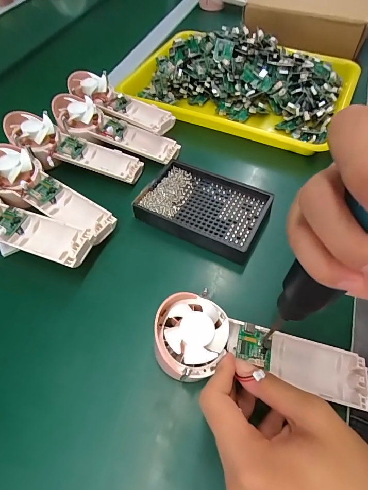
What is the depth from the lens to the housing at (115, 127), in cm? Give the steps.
Opposite edges: (51, 106), (180, 149)
Actual size parallel to the image plane ≈ 18.3 cm
Apparent size = √((180 − 51)² + (149 − 106)²) = 136 px
Focal length ≈ 300 px
Distance = focal length × actual size / apparent size = 300 × 18.3 / 136 = 40.4 cm
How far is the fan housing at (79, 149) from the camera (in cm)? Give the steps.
Opposite edges: (3, 118), (133, 184)
Actual size parallel to the image plane ≈ 18.5 cm
Apparent size = √((133 − 3)² + (184 − 118)²) = 146 px
Distance = focal length × actual size / apparent size = 300 × 18.5 / 146 = 38.0 cm
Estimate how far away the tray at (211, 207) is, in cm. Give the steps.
Opposite edges: (143, 188), (258, 239)
Actual size parallel to the image plane ≈ 14.6 cm
Apparent size = √((258 − 143)² + (239 − 188)²) = 126 px
Distance = focal length × actual size / apparent size = 300 × 14.6 / 126 = 34.8 cm
